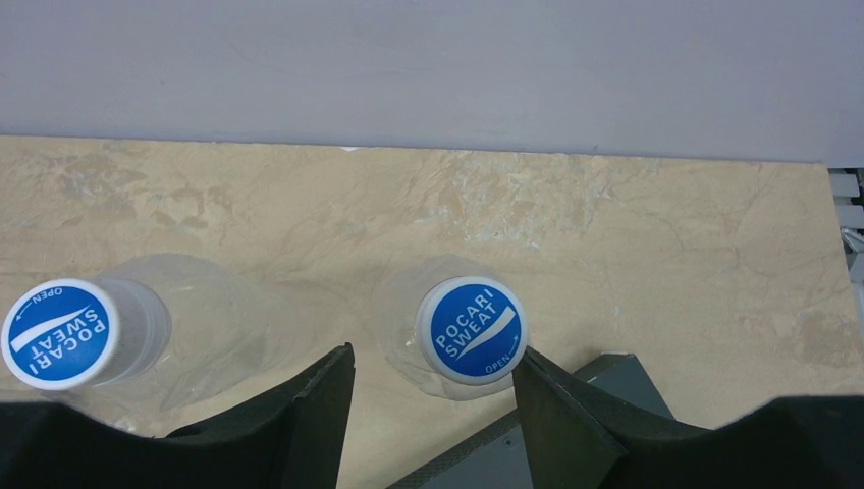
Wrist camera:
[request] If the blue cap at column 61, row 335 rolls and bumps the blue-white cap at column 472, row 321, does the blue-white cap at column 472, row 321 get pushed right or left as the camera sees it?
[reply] right
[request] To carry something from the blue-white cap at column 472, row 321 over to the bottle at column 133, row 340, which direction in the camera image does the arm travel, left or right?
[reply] left
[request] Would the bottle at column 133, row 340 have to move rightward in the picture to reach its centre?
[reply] yes
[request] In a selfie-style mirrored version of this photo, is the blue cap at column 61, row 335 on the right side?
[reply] yes
